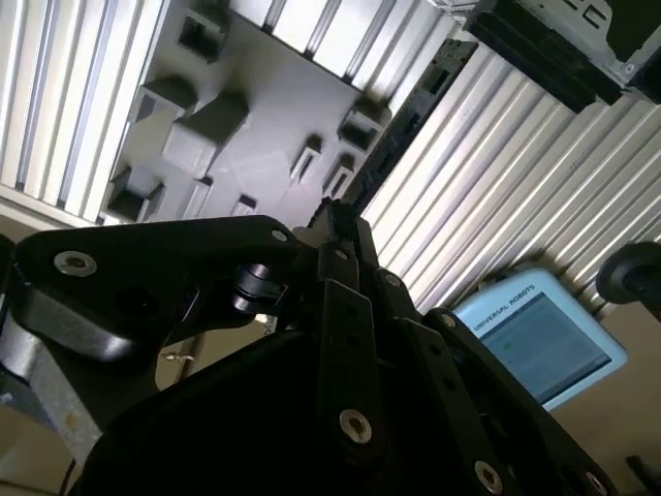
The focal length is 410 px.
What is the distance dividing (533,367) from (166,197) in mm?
464

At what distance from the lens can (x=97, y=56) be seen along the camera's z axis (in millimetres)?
348

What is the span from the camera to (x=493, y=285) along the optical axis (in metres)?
0.436

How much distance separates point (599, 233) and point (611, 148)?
96mm

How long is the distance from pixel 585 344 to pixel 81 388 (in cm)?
54.7

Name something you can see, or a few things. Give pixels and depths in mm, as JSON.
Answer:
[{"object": "dark strip", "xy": [408, 115], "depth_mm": 159}]

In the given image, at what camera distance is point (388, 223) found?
0.432 m

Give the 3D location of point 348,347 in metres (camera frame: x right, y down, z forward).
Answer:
(0.004, 0.020, 0.080)

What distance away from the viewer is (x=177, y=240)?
8.8 cm

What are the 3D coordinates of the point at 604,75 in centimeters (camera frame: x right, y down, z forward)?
(14.5, -9.0, 21.3)

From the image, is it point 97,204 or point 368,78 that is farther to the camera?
point 97,204

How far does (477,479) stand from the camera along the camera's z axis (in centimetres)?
6.1

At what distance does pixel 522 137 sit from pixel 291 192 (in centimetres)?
22.7

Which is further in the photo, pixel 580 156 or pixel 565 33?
pixel 580 156

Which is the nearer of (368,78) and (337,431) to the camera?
(337,431)

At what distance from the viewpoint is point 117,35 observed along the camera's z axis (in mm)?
341

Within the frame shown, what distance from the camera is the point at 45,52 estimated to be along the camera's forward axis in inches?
13.65

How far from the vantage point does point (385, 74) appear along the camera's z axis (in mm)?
359
